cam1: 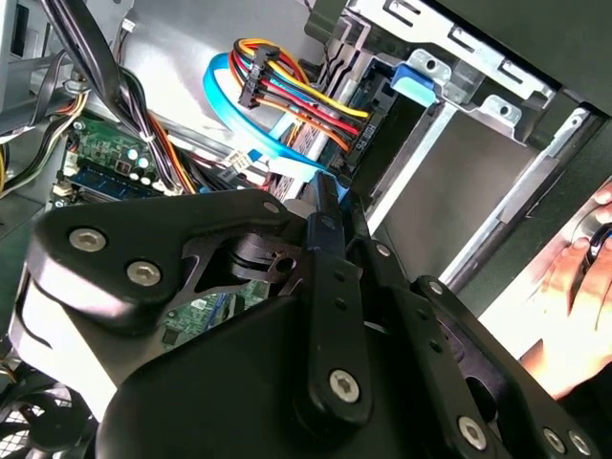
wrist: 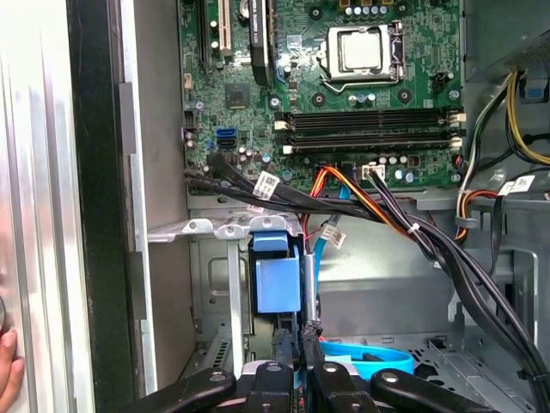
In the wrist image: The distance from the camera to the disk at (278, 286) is 166mm.
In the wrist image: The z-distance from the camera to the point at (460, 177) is 297mm.
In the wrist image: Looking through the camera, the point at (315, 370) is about 110mm away.
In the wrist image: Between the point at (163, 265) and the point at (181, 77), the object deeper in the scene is the point at (181, 77).
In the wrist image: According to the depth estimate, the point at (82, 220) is 148mm from the camera.
